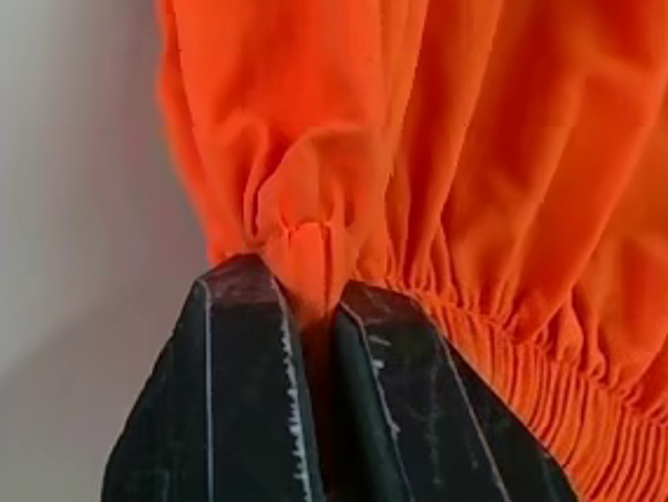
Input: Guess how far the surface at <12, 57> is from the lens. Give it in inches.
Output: In camera coordinates, the surface at <12, 57> has a depth of 4.8 inches.
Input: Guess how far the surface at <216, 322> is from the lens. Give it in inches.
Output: In camera coordinates, the surface at <216, 322> has a depth of 3.0 inches.
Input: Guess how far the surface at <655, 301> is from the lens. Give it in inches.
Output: In camera coordinates, the surface at <655, 301> has a depth of 5.2 inches.
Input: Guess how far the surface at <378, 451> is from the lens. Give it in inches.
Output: In camera coordinates, the surface at <378, 451> has a depth of 2.6 inches.
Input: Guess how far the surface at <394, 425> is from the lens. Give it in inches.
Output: In camera coordinates, the surface at <394, 425> has a depth of 2.7 inches.
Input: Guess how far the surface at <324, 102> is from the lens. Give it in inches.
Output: In camera coordinates, the surface at <324, 102> has a depth of 3.9 inches.
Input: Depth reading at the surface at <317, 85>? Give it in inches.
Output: The camera is separated from the surface at <317, 85> by 4.0 inches.
